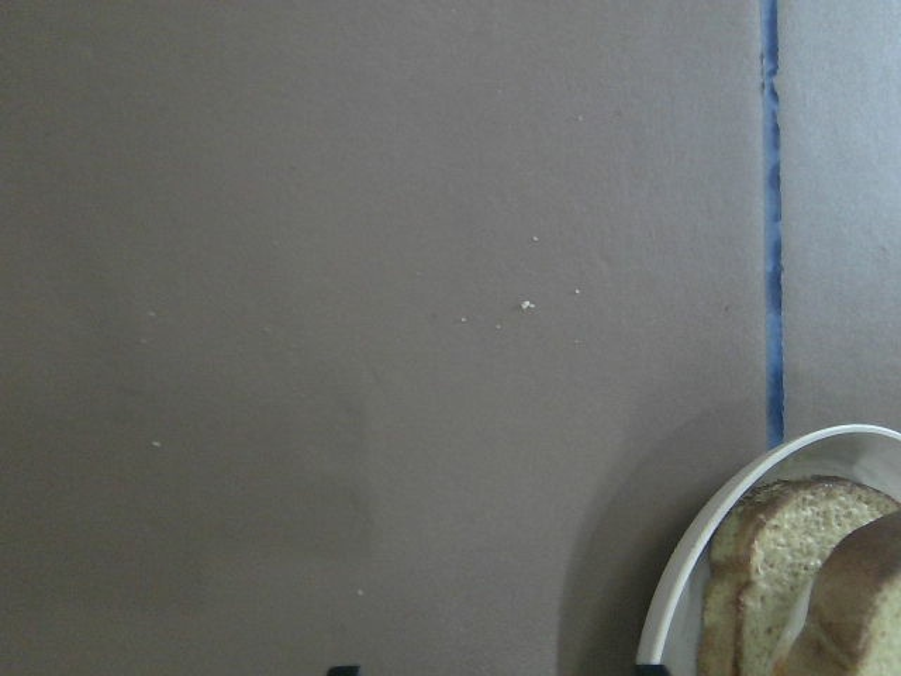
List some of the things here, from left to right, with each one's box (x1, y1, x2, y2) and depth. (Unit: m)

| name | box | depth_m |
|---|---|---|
| white bowl | [636, 424, 901, 676] | 0.280 |
| brown bread slice | [698, 477, 900, 676] | 0.247 |
| brown bread slice | [774, 511, 901, 676] | 0.201 |

